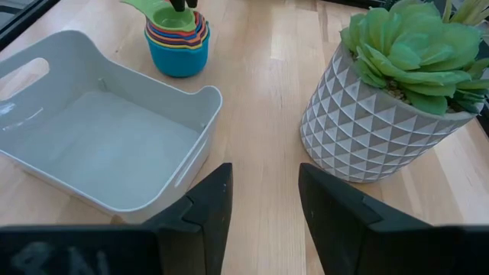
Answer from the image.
**Question:** Relative to the gripper's current aim, how far over and up or down is the green plant @ 413,50? Measure in millimetres.
**Answer:** Go 118 mm to the right and 51 mm up.

**Question:** Determine if the end effector, advanced 55 mm along its pointing direction, would still be short of the green plant @ 413,50. Return a boolean.
**Answer:** True

**Question:** To get my fingers lined up with the white patterned pot @ 367,133, which way and how far do I move sideways? Measure in millimetres.
**Answer:** 99 mm to the right, approximately.

**Question:** How far away does the white patterned pot @ 367,133 sit from the point where this was shot? Measure in millimetres.
**Answer:** 219 mm or so.

